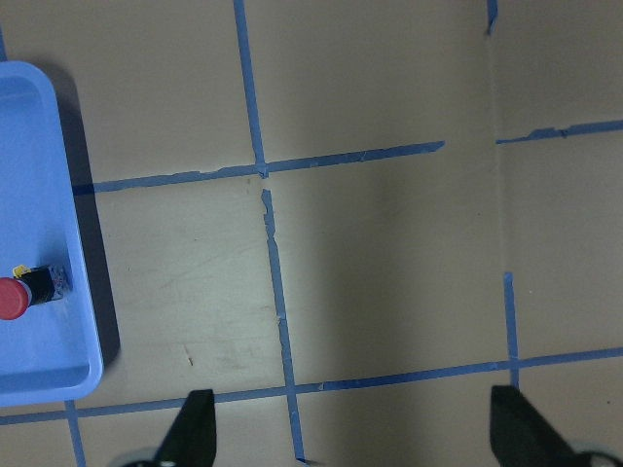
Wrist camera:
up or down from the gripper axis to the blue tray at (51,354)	down
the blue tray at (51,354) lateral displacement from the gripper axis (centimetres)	left: 29.4
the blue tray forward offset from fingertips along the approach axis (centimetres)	30.6
